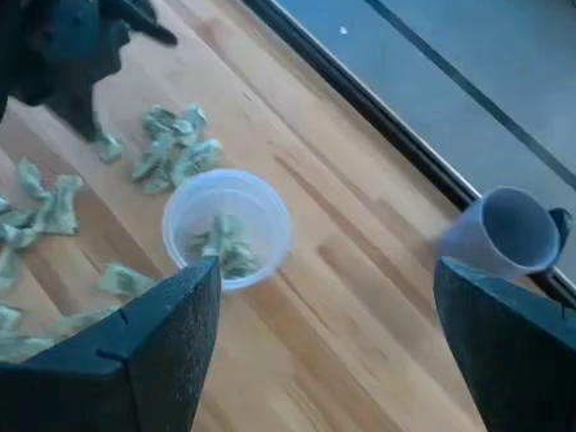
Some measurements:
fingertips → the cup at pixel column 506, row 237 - 0.41 meters.
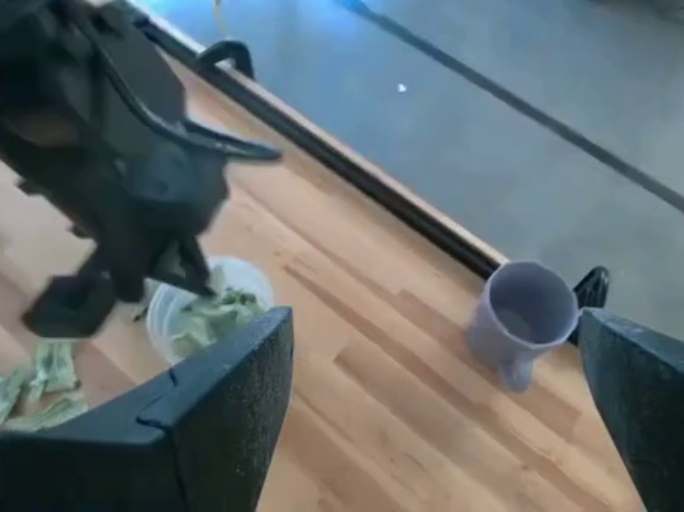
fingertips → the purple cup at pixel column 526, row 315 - 0.41 meters.
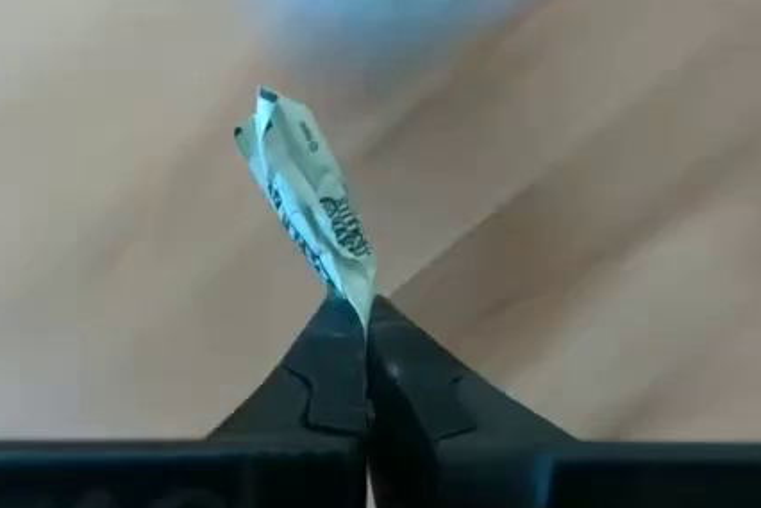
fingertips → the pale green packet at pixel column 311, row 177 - 0.03 meters.
